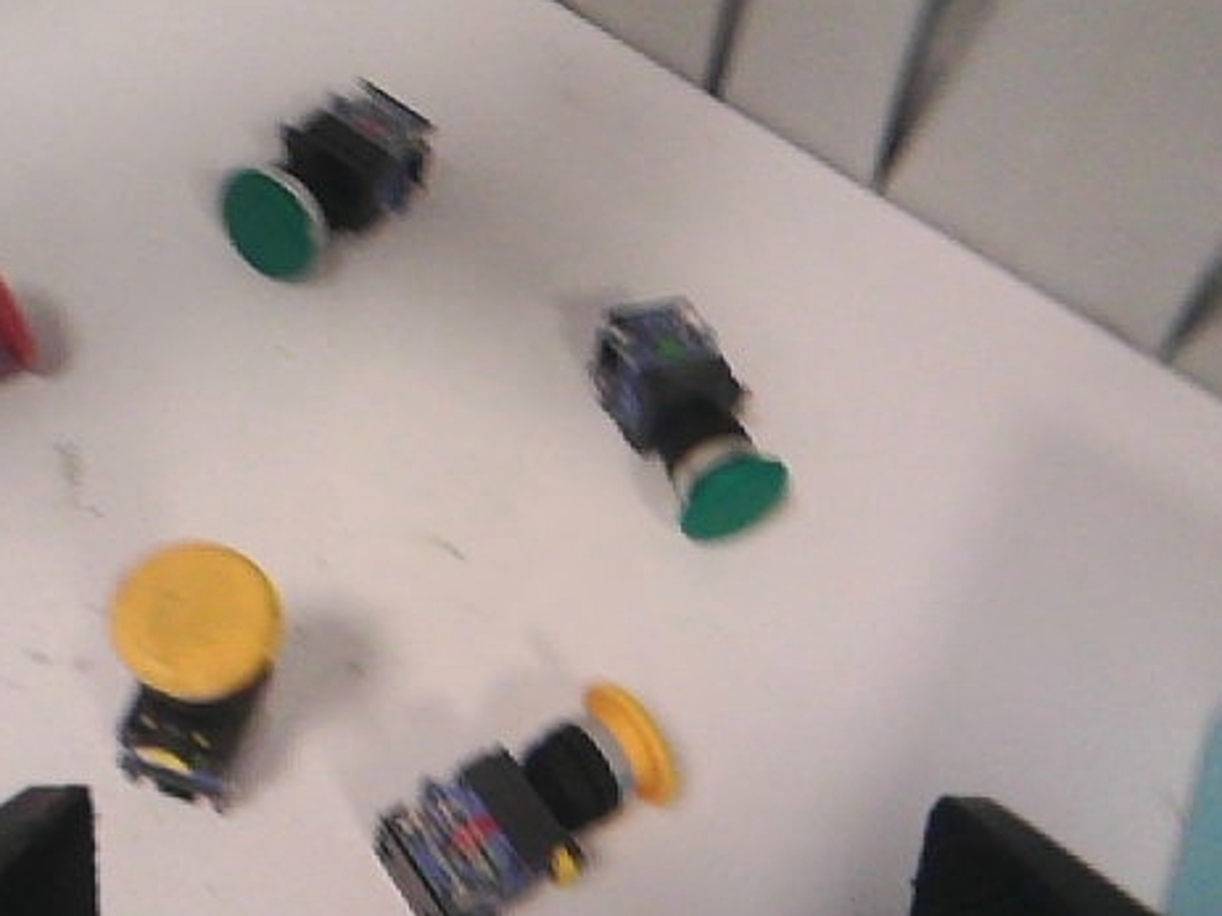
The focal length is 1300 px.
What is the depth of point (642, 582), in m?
0.419
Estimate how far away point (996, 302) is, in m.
0.512
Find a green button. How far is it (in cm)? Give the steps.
Location: (273, 220)
Edges: (248, 171), (299, 272)
Size in the image = √((299 - 248)² + (272 - 171)²) = 113 px
Physical size ≈ 3.6 cm
Distance = focal length · physical size / size in the image = 1300 · 3.6 / 113 = 41.4 cm
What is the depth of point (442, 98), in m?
0.517
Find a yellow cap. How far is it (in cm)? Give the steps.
Location: (196, 613)
Edges: (134, 669), (261, 570)
Size in the image = √((261 - 134)² + (669 - 570)²) = 161 px
Physical size ≈ 3.6 cm
Distance = focal length · physical size / size in the image = 1300 · 3.6 / 161 = 29.1 cm
